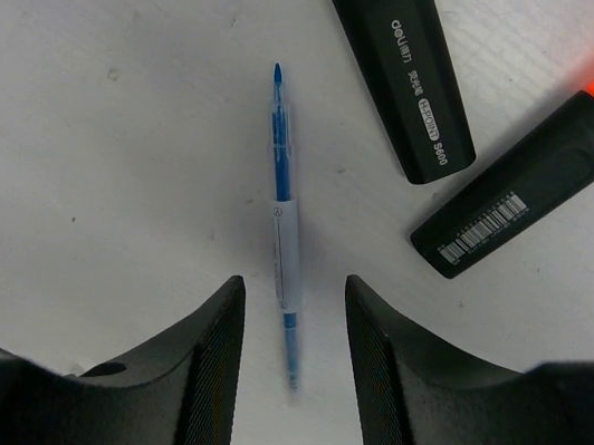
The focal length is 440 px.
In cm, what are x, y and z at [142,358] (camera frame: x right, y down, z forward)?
(-2.9, 2.6, 8.2)

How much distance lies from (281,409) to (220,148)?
5.06 inches

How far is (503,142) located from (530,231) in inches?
1.48

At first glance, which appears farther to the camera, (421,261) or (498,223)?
(421,261)

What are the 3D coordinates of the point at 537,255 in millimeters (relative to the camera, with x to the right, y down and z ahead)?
(93, 13, 167)

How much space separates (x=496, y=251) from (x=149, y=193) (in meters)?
0.135

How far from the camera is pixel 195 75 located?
149 mm

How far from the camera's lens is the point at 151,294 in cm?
18.7

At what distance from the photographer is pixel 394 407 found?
69 millimetres

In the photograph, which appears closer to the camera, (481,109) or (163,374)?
(163,374)

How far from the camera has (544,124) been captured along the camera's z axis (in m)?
0.139

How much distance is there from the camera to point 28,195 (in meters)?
0.172

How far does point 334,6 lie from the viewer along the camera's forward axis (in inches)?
5.39

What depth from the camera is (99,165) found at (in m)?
0.165

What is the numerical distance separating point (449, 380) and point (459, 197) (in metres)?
0.099

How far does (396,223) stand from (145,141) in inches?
3.84

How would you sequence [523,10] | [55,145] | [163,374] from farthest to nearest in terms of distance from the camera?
[55,145], [523,10], [163,374]

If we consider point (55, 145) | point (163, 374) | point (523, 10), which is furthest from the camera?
point (55, 145)

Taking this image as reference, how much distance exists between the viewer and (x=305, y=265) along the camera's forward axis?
0.578 ft

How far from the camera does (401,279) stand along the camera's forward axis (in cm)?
17.6

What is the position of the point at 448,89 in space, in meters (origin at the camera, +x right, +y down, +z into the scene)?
(0.046, -0.041, 0.133)

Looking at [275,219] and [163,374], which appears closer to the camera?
[163,374]
